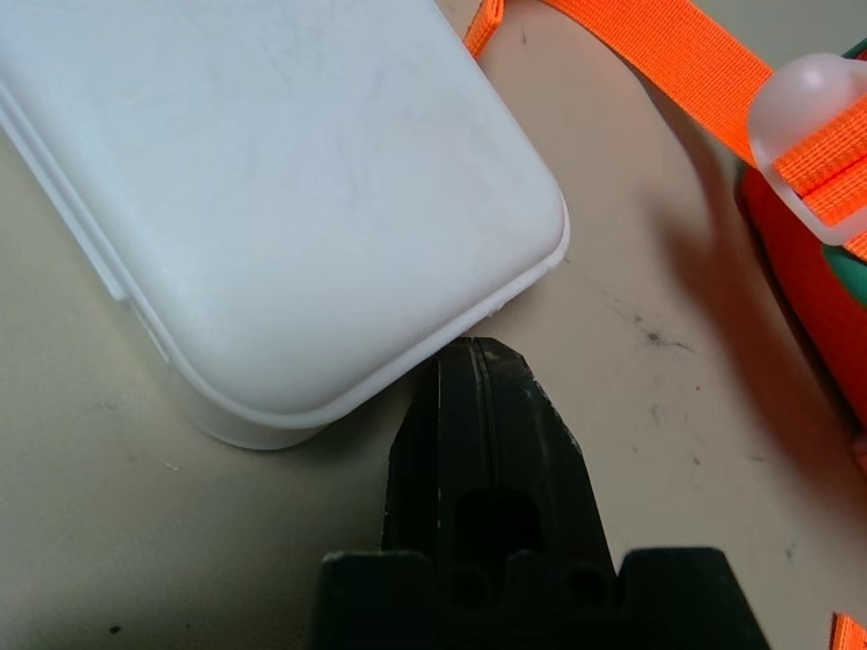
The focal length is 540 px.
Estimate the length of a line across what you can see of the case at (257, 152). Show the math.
Real size ~ 9.0 cm
Edge pixels: (90, 261), (451, 28)
Size in pixels = sqrt((451 - 90)**2 + (261 - 28)**2) = 430 px
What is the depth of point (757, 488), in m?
0.166
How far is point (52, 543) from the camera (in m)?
0.089
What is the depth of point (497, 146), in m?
0.116
